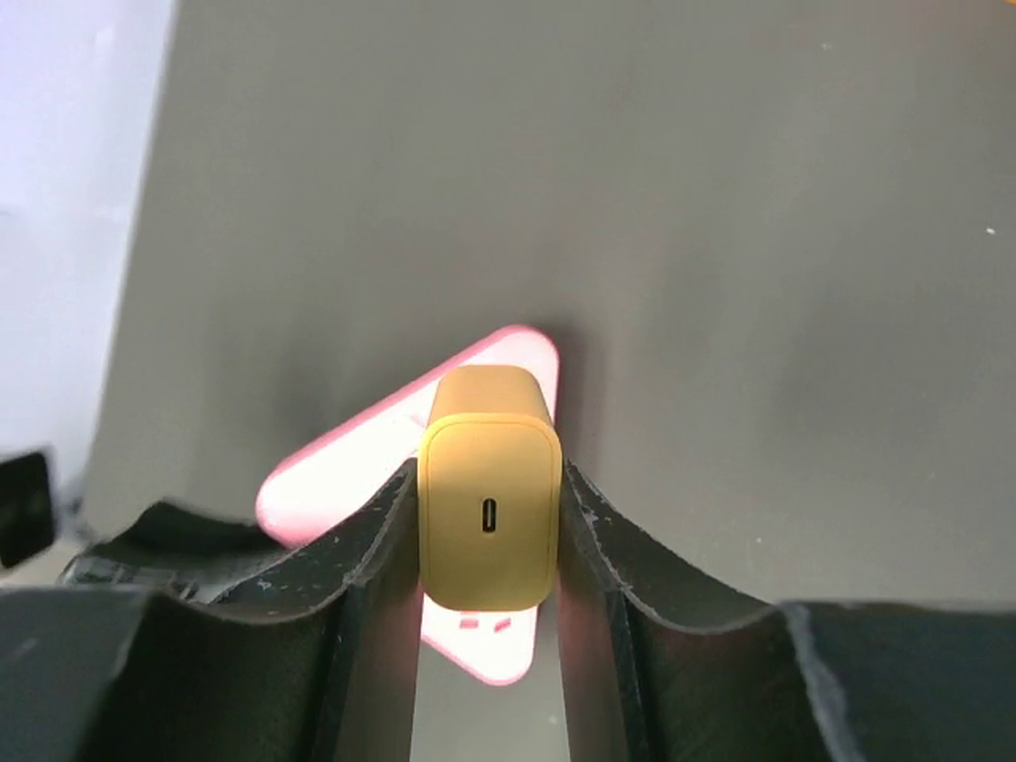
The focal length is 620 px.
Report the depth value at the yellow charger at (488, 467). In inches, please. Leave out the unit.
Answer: 4.7
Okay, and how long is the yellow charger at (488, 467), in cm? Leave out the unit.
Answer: 5.5
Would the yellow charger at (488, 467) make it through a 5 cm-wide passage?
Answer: Yes
